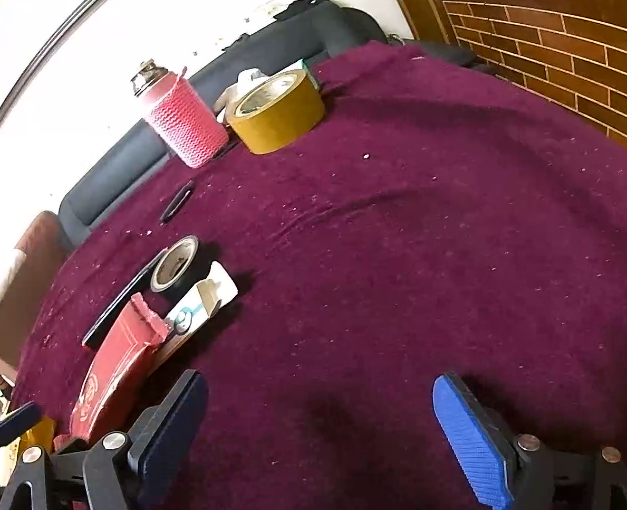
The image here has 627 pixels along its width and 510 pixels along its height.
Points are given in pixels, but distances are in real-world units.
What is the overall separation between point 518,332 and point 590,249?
5.6cm

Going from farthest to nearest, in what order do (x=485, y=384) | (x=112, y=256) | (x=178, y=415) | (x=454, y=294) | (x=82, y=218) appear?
(x=82, y=218)
(x=112, y=256)
(x=454, y=294)
(x=485, y=384)
(x=178, y=415)

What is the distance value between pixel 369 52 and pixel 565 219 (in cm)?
42.8

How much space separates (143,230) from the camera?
1.331 feet

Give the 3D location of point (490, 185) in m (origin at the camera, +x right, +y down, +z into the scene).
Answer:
(0.101, -0.042, 0.164)

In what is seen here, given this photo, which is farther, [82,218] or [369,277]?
[82,218]

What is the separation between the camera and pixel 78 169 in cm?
144.3

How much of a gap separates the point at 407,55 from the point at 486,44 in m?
0.741

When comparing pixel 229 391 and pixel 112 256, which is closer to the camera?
pixel 229 391

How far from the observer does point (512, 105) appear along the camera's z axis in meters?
0.187

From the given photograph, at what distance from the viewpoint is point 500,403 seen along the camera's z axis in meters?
0.096

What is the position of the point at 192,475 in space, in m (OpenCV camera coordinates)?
(-0.067, 0.116, 0.135)

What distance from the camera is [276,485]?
115mm

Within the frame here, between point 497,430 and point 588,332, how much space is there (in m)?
0.066

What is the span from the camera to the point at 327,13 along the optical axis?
1.125m

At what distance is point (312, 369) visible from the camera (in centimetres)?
14.8

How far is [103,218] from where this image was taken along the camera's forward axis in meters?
1.382

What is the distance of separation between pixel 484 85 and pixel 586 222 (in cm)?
16.6

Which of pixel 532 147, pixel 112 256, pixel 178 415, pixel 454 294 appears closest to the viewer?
pixel 178 415

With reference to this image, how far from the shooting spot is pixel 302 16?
1146mm

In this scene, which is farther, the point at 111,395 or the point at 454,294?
the point at 111,395

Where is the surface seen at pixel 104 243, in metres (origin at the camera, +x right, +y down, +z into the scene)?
(-0.383, -0.030, 0.505)

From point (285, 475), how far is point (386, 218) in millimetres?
149
